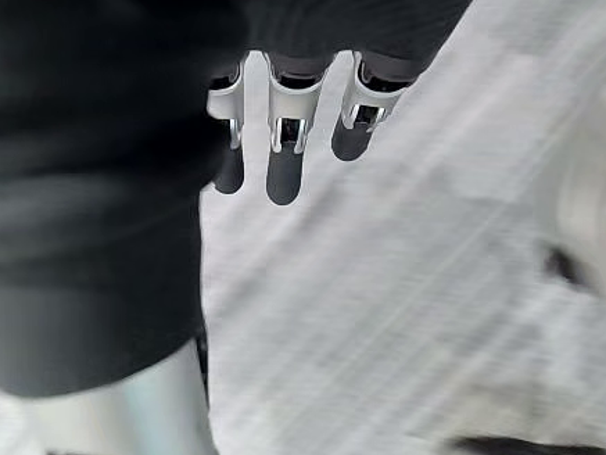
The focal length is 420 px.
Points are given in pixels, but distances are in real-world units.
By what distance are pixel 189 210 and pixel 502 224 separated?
21.61 inches

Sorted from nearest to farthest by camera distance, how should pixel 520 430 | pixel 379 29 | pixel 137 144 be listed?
pixel 137 144
pixel 379 29
pixel 520 430

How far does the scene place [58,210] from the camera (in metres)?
0.045

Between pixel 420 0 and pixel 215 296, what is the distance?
0.601 m

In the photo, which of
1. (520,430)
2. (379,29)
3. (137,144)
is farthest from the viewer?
(520,430)

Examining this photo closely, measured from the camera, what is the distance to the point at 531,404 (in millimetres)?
528

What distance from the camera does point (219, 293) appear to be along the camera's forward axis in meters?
0.635

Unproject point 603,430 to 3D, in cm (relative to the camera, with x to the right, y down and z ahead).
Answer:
(33.2, 22.6, 51.2)

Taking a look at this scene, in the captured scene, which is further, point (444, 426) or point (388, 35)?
point (444, 426)

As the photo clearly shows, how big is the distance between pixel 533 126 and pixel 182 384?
583mm

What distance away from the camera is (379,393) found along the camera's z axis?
562 millimetres

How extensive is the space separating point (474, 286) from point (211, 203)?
389mm

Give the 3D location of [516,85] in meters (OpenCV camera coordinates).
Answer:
(0.265, -0.179, 0.552)

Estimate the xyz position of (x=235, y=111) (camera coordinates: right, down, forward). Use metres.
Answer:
(-0.021, -0.035, 0.123)

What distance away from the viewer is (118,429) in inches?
2.35

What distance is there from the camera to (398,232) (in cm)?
57.4

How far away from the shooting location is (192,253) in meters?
0.064

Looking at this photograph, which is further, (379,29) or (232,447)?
(232,447)

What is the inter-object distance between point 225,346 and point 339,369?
0.170m

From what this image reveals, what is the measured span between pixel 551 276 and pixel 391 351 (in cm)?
20.6

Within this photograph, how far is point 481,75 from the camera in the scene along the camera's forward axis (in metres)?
0.565

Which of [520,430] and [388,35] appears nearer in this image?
[388,35]

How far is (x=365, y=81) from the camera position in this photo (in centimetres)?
13.0
